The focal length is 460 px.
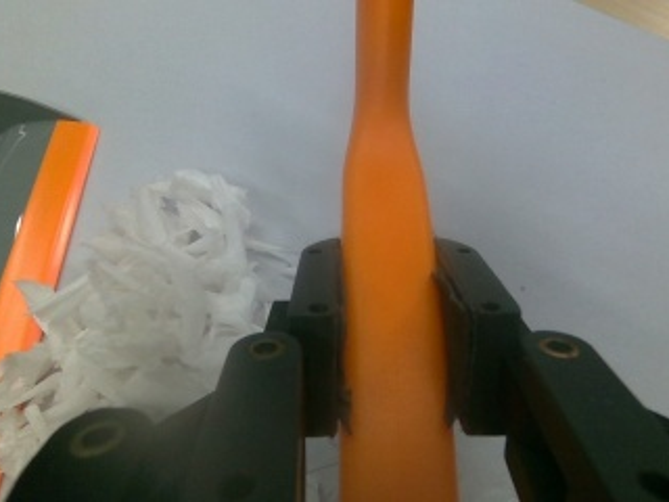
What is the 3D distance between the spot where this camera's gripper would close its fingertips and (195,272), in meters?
0.09

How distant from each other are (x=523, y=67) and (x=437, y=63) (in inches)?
1.73

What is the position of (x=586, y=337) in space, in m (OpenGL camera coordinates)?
(0.092, -0.032, -0.163)

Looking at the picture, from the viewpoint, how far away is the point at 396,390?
83mm

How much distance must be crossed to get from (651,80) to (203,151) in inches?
8.84

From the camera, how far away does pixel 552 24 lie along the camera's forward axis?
9.65 inches

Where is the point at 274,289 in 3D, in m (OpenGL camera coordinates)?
(-0.022, -0.015, -0.173)

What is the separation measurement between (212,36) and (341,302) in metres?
0.20

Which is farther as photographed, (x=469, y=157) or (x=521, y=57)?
(x=521, y=57)

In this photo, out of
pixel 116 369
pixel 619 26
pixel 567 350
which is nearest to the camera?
pixel 567 350

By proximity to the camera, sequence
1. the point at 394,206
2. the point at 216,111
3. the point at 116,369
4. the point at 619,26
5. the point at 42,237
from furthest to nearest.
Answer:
1. the point at 619,26
2. the point at 216,111
3. the point at 42,237
4. the point at 116,369
5. the point at 394,206

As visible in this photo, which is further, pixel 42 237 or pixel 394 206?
pixel 42 237

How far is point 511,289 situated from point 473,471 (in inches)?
2.65

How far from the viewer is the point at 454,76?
8.91 inches

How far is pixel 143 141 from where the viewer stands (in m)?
0.21

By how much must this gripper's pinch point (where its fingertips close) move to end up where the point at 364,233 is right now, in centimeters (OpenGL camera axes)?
(-0.4, 1.3, 0.2)

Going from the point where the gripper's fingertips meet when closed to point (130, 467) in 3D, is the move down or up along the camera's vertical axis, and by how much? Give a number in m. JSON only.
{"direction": "down", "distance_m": 0.017}

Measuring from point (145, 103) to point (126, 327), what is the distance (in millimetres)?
113

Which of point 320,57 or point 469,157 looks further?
point 320,57

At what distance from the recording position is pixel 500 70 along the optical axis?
228mm

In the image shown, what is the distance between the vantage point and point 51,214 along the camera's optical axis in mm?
188

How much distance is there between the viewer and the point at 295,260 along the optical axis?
178 millimetres

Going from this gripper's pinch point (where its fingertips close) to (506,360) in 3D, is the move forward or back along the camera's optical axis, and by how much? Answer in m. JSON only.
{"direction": "back", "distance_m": 0.037}

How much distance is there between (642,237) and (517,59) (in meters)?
0.11

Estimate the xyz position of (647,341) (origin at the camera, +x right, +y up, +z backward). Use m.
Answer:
(0.115, -0.033, -0.162)

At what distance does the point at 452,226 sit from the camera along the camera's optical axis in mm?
185

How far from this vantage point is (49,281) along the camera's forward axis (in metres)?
0.17
